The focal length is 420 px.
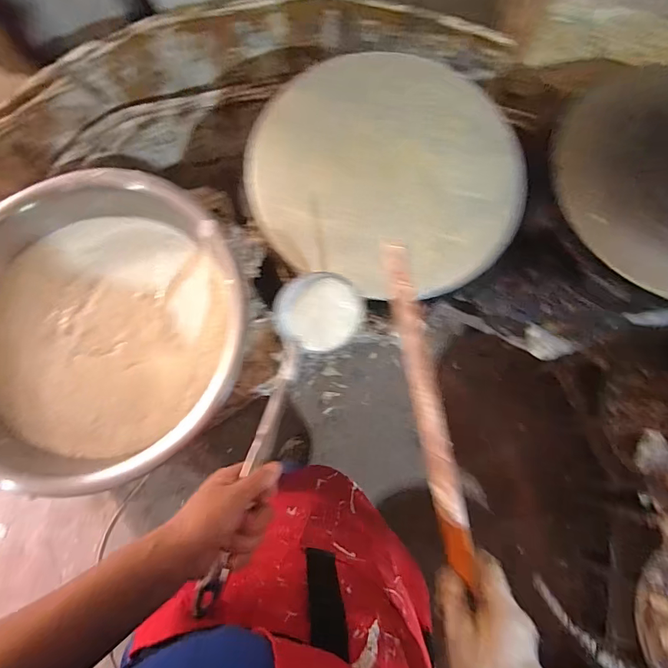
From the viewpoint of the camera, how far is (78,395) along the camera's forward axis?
0.720 meters

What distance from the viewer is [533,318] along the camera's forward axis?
85.7cm

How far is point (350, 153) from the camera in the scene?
0.602 m

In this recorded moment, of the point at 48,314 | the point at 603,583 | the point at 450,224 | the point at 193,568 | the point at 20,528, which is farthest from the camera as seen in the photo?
the point at 20,528

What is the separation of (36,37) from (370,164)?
4.507 ft

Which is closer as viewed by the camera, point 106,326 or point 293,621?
point 293,621

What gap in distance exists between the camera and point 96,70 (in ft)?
2.567

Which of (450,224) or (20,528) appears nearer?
(450,224)

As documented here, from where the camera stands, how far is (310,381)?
55.62 inches

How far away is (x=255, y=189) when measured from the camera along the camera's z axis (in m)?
0.605

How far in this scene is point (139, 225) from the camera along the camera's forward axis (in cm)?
77.8

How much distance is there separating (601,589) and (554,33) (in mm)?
1401

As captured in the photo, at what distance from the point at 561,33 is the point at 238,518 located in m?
0.936

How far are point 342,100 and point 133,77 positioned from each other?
0.485 meters

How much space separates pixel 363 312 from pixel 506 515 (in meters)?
1.176

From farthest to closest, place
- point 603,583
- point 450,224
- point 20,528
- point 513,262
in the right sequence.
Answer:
point 20,528 > point 603,583 > point 513,262 > point 450,224

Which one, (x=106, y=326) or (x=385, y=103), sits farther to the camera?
(x=106, y=326)

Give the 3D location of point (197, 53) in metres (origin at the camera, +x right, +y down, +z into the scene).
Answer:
(-0.280, -0.574, 0.865)

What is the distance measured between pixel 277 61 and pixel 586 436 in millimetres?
1304

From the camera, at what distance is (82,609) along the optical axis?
301 millimetres

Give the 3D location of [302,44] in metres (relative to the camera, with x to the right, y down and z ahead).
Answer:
(-0.065, -0.599, 0.875)

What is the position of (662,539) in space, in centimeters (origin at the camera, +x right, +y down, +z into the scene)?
(79.9, 49.9, 102.9)

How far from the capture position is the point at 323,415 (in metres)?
1.404
